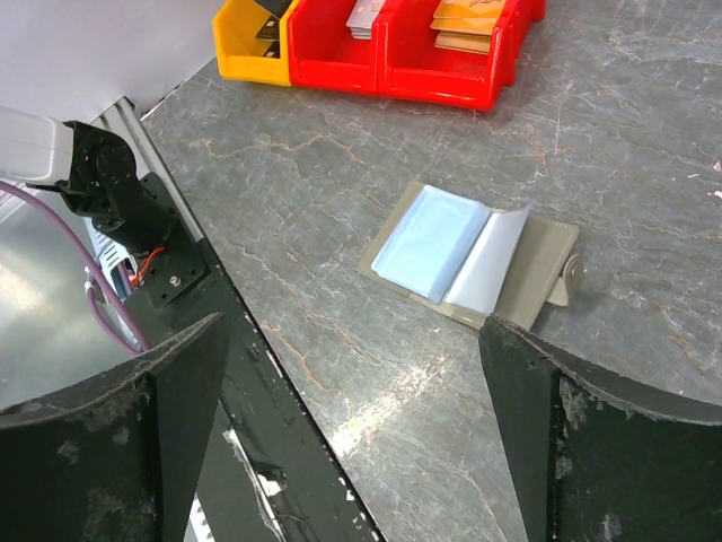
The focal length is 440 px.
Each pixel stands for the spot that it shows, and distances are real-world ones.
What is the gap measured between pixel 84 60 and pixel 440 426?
69.0 cm

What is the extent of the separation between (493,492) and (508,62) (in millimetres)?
359

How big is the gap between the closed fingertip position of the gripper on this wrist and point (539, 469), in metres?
0.070

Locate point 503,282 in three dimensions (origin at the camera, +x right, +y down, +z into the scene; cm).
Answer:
(11.4, 0.8, 34.7)

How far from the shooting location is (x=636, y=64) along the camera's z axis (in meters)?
0.397

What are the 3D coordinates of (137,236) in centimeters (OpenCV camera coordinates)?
(-23.4, -3.8, 46.3)

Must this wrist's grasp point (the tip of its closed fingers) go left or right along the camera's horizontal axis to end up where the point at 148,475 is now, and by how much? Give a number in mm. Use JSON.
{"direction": "left", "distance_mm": 42}

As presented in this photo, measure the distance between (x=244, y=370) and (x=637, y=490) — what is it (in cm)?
37.1

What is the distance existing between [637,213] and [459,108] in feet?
0.644

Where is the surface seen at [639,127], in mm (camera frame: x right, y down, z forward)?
(238, -123, 371)

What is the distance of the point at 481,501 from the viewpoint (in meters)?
0.298

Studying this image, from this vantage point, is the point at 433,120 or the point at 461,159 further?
the point at 433,120

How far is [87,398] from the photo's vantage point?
0.268 feet

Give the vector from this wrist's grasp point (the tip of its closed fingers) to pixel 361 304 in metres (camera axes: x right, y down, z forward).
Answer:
(0.004, 0.010, 0.243)

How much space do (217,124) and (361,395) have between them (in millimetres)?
409

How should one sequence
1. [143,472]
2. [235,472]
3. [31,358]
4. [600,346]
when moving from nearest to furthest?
[143,472]
[600,346]
[235,472]
[31,358]

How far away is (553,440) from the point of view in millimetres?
96

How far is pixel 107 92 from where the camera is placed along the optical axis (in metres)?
0.675

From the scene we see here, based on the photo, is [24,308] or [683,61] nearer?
[683,61]

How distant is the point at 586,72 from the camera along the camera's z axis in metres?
0.412

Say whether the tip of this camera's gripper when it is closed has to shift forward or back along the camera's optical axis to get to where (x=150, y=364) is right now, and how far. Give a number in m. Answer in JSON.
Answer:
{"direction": "back", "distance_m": 0.049}

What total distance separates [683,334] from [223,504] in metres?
0.364

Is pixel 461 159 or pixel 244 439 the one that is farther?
pixel 461 159

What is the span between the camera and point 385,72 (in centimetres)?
43.7

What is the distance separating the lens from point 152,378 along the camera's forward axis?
9.5 cm

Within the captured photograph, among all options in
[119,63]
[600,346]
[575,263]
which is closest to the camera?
[600,346]

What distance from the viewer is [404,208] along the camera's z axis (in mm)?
413
